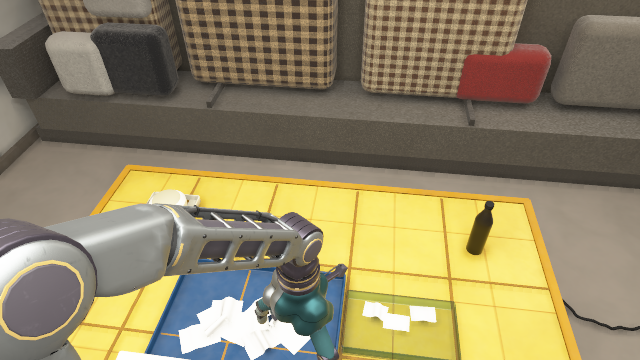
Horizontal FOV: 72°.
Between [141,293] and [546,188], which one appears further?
[546,188]

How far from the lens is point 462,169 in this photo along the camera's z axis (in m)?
3.209

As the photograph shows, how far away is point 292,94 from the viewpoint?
331.0 centimetres

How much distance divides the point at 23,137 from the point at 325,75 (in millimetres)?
2472

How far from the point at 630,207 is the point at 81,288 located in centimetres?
346.8

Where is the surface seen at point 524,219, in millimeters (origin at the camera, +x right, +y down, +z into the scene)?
(883, 171, 1890)

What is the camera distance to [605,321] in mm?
2338

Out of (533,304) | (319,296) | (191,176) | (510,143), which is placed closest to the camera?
(319,296)

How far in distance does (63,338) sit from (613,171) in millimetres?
3491

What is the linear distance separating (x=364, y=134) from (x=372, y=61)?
1.664ft

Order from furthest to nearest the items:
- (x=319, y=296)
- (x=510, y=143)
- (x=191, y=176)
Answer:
1. (x=510, y=143)
2. (x=191, y=176)
3. (x=319, y=296)

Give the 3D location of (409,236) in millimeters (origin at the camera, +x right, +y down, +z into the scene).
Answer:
(373, 235, 1823)

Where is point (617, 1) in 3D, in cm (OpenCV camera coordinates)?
(192.0, -115.2, 282.4)

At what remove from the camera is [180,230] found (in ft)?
1.688

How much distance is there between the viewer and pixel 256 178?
2094 mm

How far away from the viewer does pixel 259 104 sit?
10.524 feet

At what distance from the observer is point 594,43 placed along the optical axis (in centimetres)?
275.5

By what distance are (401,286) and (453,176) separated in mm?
1779

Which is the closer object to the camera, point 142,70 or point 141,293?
point 141,293

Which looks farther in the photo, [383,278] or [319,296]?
[383,278]

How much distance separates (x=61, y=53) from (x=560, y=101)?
3504 mm

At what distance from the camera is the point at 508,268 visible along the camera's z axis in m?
1.697

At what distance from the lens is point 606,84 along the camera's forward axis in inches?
114.90
